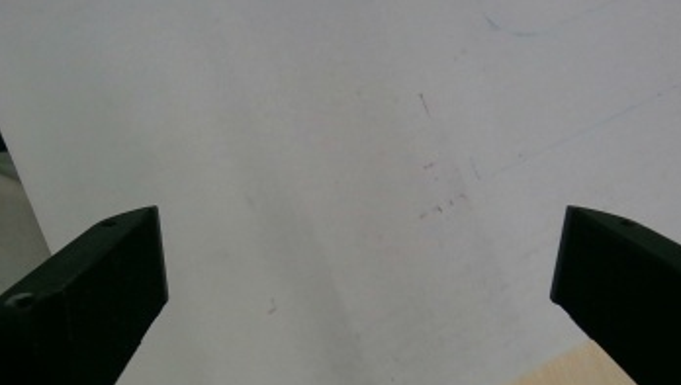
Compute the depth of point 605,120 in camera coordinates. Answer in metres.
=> Roughly 0.290 m.
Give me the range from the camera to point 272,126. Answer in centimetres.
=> Roughly 25.5 cm.
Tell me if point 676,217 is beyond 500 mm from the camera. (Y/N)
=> N.
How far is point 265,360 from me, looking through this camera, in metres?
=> Roughly 0.241 m.
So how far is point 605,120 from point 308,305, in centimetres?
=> Roughly 23.0 cm.
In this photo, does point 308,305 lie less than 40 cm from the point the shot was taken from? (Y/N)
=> Y.
